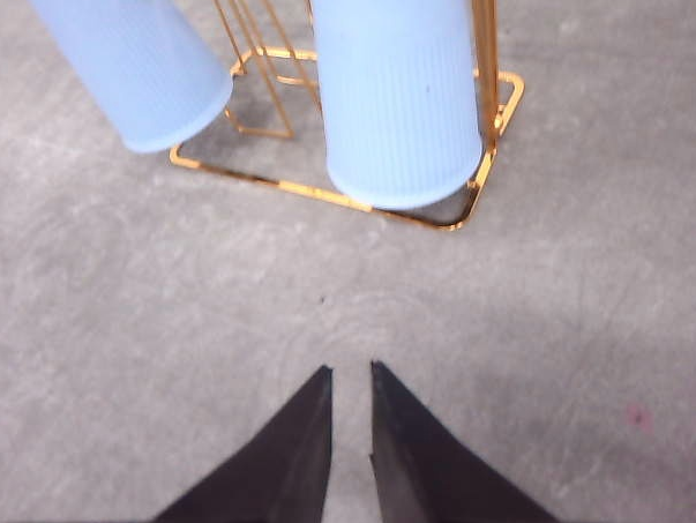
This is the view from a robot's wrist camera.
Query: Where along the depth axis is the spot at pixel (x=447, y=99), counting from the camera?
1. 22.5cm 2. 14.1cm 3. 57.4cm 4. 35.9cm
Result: 1. 22.5cm
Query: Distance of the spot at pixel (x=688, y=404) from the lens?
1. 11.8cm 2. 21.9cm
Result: 2. 21.9cm
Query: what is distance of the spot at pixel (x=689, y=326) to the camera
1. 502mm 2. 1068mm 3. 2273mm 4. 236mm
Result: 4. 236mm
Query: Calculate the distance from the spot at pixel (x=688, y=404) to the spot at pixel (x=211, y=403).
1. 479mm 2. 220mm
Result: 2. 220mm
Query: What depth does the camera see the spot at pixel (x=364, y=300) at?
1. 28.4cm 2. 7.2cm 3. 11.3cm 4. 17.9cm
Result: 1. 28.4cm
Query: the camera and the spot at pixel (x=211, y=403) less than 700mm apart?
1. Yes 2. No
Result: 1. Yes
